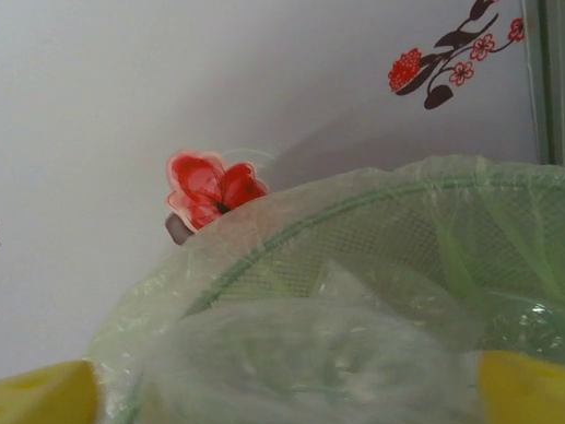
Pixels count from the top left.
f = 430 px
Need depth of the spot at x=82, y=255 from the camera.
roughly 0.326 m
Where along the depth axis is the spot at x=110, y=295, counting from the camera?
roughly 0.360 m
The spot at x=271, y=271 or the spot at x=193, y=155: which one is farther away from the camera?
the spot at x=193, y=155
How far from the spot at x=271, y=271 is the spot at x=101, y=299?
roughly 0.222 m
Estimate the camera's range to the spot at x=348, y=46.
roughly 0.284 m
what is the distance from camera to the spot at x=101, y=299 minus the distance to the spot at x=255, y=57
roughly 0.089 m
